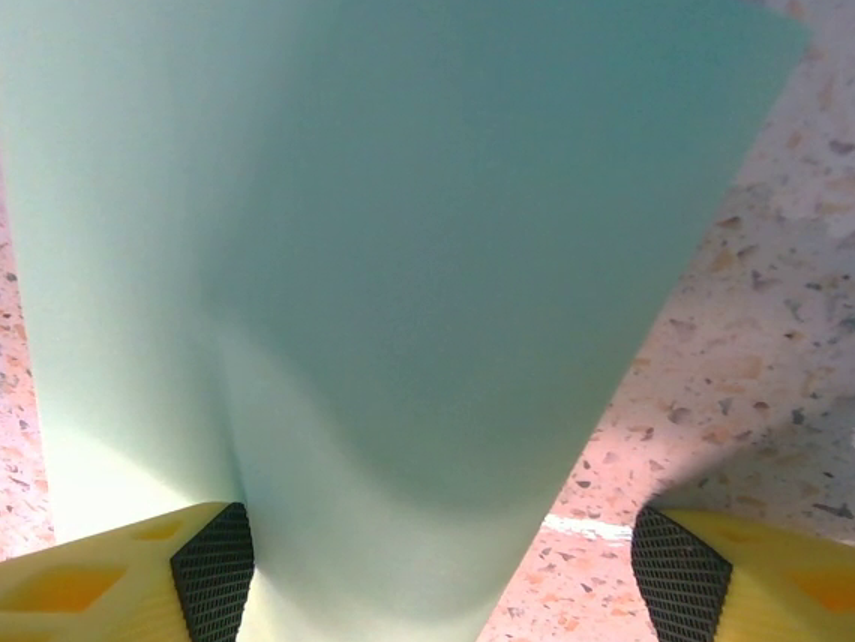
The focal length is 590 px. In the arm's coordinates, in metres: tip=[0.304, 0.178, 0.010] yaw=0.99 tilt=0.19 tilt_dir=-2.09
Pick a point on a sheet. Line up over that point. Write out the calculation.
Sheet: at (380, 218)
Where the gripper would land: (452, 518)
Gap right in the picture ≈ -0.009 m
Gap up in the picture ≈ 0.050 m
Picture right, in the arm's axes = (cos(yaw), sin(yaw)) = (cos(0.99), sin(0.99)) = (0.549, 0.836)
Picture up, in the arm's axes = (-sin(yaw), cos(yaw)) = (-0.836, 0.549)
Move = gap right × picture right + gap up × picture up = -0.009 × (0.549, 0.836) + 0.050 × (-0.836, 0.549) = (-0.047, 0.020) m
New position = tip + move = (0.304, 0.178) + (-0.047, 0.020) = (0.257, 0.198) m
Distance to move = √((-0.047)² + 0.020²) = 0.051 m
Lined up before the move (within 0.02 m)? 0.051 ≥ 0.02, so no
